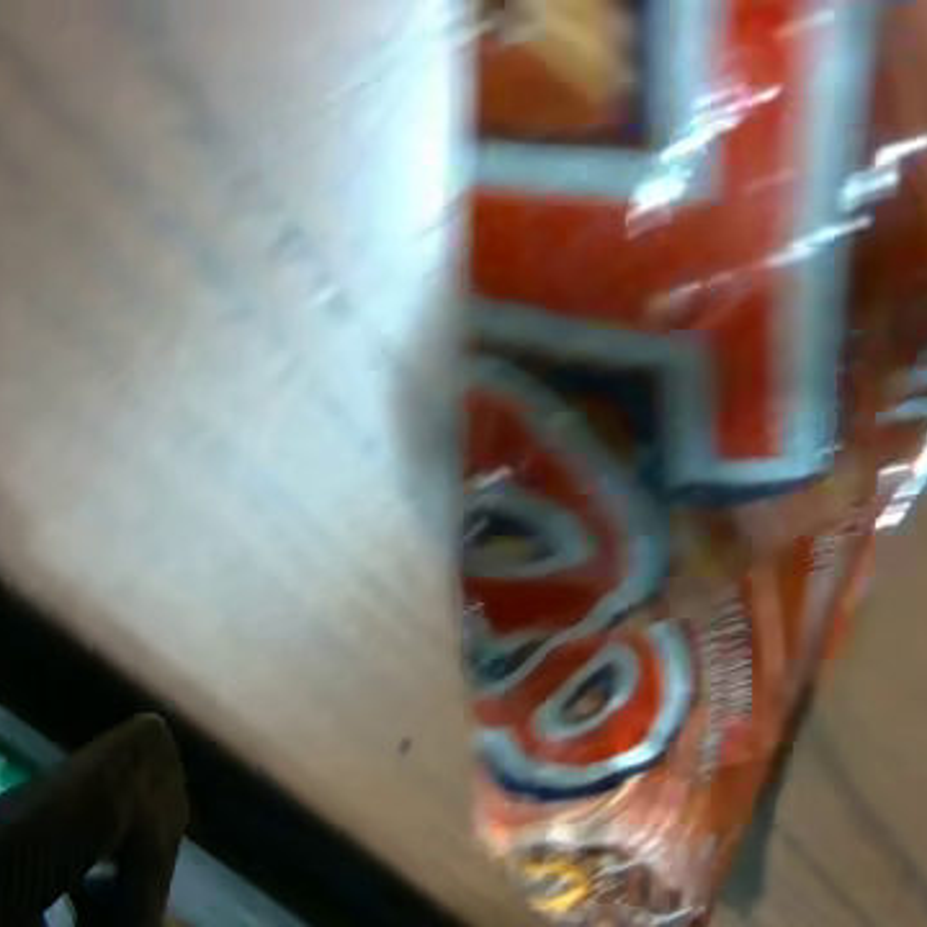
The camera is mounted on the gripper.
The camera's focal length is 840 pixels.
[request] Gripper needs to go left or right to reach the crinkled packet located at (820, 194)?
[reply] Right
